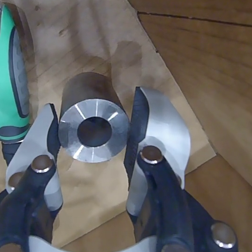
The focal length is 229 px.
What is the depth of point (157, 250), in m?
0.058
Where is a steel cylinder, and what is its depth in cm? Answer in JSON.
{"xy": [92, 130], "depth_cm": 10.9}
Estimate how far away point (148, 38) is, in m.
0.157
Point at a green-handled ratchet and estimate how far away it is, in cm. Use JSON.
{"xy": [0, 74], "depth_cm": 12.6}
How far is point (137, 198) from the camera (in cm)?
8.5
